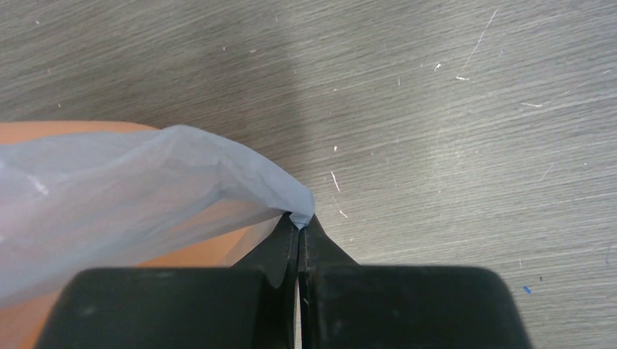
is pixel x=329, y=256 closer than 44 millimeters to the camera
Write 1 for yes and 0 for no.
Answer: 0
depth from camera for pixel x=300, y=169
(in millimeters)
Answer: Approximately 240 millimeters.
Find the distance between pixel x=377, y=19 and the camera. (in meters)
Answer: Approximately 0.206 meters.
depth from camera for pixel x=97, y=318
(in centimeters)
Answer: Approximately 3.1 centimeters.
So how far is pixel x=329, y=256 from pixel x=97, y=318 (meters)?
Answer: Approximately 0.064 meters.
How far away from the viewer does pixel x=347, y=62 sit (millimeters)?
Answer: Approximately 215 millimeters.
